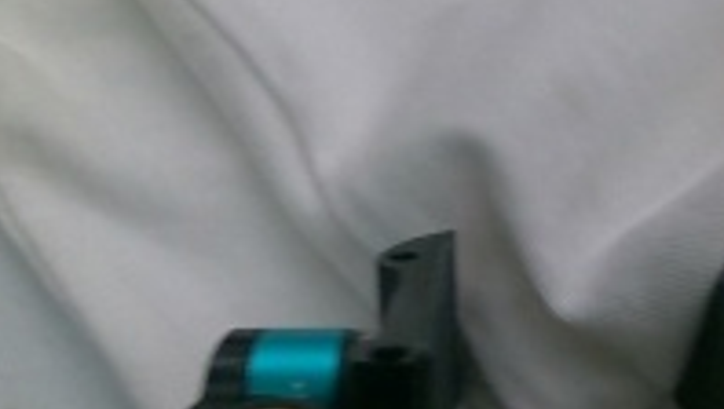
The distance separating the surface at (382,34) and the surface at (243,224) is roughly 43mm.
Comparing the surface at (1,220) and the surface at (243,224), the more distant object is the surface at (1,220).
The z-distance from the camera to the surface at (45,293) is 131mm.
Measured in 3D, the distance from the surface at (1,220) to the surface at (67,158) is 16mm.
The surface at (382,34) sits 139mm from the camera.
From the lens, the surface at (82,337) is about 124mm away.
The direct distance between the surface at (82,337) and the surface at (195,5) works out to 58mm.
